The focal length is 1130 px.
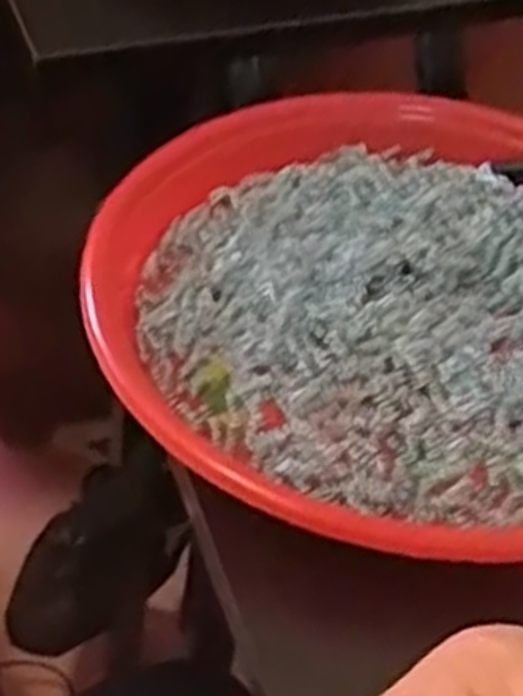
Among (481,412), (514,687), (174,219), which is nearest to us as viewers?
(514,687)

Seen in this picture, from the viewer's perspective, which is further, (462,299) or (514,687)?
(462,299)

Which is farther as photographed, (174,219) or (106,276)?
(174,219)

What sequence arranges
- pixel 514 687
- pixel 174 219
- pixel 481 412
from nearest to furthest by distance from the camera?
pixel 514 687
pixel 481 412
pixel 174 219

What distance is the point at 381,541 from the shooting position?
342mm

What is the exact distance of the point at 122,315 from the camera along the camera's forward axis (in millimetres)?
415

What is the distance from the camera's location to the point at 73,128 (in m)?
0.914

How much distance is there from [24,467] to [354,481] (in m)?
0.999

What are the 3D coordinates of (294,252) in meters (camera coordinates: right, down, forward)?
(0.012, -0.037, 0.449)

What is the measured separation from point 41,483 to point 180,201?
896mm

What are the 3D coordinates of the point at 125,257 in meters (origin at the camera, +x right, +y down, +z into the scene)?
(-0.054, -0.036, 0.444)

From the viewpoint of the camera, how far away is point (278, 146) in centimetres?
49.6

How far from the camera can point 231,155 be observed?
48.7 cm

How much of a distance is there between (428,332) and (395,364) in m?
0.021

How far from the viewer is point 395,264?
17.63 inches

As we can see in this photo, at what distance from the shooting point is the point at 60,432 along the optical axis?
1.319m

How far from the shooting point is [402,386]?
1.343ft

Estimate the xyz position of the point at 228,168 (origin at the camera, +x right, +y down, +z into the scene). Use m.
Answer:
(-0.015, -0.076, 0.487)

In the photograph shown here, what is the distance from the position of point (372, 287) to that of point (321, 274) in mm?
20

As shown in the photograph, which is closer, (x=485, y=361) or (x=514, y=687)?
(x=514, y=687)

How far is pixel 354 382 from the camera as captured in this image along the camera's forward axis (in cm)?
40.8

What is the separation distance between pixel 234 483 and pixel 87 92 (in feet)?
2.003

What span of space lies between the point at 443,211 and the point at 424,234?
1.6cm
